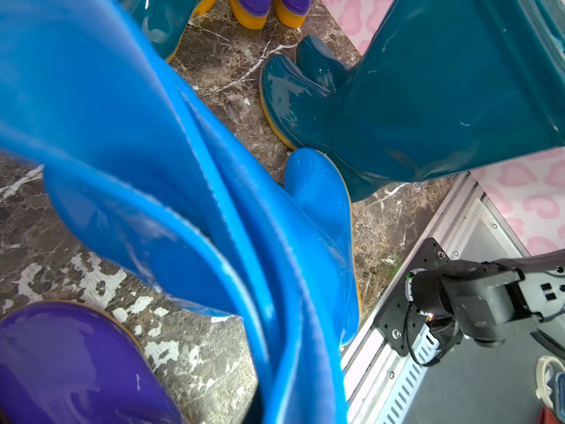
I want to know how far the spot at 256,135 is from the camera. (in cm)
=> 37.5
Determine whether the spot at 404,21 or the spot at 22,205 is closer to the camera.
=> spot at 404,21
I wonder if the spot at 406,328 is further away from the camera than the spot at 286,341. Yes or no?
=> yes
Guess how far the spot at 231,344 is from the lens. (in cm)
=> 29.6
What's the camera's distance to the spot at 439,229? (in cm)
=> 46.0
